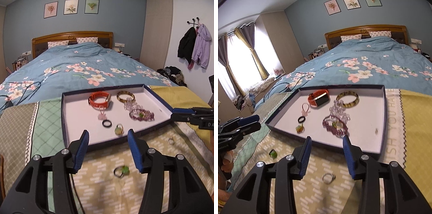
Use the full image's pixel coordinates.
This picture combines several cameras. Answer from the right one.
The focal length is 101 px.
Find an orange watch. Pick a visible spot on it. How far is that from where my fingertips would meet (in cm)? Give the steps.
Where the fingertips would meet: pixel (327, 141), depth ≈ 12.9 cm
Orange watch: pixel (318, 98), depth ≈ 27.9 cm
Ahead = object depth − fingertip depth = 27.9 − 12.9 = 15.0 cm
Right of the fingertips ≈ -2.2 cm
Down from the fingertips ≈ -7.9 cm
Straight-line distance = √(ahead² + right² + down²) = √(15.0² + (-2.2)² + (-7.9)²) = 17.1 cm
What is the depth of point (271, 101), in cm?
45.0
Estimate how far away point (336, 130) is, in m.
0.203
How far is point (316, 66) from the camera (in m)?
1.075
